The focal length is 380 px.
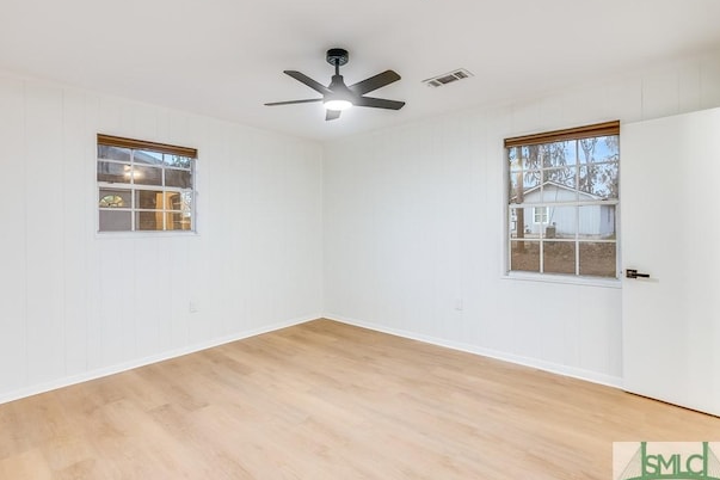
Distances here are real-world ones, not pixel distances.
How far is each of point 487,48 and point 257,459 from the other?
119 inches

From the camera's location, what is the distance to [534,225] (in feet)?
12.1

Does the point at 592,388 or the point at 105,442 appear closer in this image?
the point at 105,442

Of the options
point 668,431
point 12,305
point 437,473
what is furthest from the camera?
point 12,305

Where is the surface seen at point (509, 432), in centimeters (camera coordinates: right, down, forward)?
(96, 124, 244)

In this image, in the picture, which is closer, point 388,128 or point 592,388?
point 592,388

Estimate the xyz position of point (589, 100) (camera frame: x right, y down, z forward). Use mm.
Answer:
(1975, -1201, 3266)

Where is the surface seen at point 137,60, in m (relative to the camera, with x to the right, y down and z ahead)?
(-1.63, -1.32, 2.71)

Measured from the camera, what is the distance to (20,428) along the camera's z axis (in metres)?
2.47

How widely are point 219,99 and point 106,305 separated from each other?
2181 mm

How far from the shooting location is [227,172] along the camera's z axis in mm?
4324

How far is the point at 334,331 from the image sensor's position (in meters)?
4.79

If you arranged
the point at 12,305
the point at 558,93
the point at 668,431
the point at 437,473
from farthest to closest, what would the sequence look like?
the point at 558,93 > the point at 12,305 > the point at 668,431 > the point at 437,473

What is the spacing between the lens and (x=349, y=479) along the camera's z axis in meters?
1.99

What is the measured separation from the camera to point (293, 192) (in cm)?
511

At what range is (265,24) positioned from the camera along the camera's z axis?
7.40 feet

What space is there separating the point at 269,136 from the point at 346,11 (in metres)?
2.83

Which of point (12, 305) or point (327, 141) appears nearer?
point (12, 305)

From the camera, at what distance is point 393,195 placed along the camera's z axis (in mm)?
4685

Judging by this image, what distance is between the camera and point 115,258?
11.4ft

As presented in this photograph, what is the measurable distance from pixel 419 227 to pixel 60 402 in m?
3.67

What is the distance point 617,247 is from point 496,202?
43.4 inches

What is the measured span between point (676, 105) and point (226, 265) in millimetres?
4440
